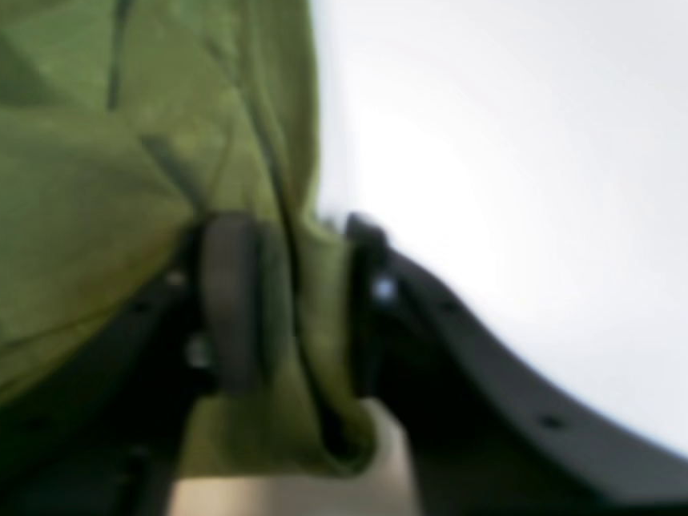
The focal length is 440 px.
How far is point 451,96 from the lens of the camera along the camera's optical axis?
0.352 ft

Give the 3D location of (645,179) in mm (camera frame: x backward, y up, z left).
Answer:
(-99, 16, -63)

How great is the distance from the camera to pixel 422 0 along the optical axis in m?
0.110

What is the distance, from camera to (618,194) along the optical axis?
0.327 feet

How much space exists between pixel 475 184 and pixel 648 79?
0.040m

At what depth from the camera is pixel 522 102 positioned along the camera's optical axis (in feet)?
0.342

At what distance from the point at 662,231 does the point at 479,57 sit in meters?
0.055

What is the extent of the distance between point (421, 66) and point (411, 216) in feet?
0.119

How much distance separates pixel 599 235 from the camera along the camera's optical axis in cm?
10.0

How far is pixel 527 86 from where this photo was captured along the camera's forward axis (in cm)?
10.4

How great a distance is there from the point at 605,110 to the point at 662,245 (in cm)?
3.1

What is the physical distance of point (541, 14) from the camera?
4.12 inches

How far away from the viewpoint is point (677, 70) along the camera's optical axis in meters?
0.099

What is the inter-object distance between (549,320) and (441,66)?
0.063m

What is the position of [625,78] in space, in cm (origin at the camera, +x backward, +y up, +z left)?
(-10.1, 3.8, -5.9)

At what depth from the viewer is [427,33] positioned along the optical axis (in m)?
0.109

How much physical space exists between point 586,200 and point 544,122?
0.064 feet

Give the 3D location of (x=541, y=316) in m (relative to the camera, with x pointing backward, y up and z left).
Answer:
(-0.101, -0.013, -0.043)
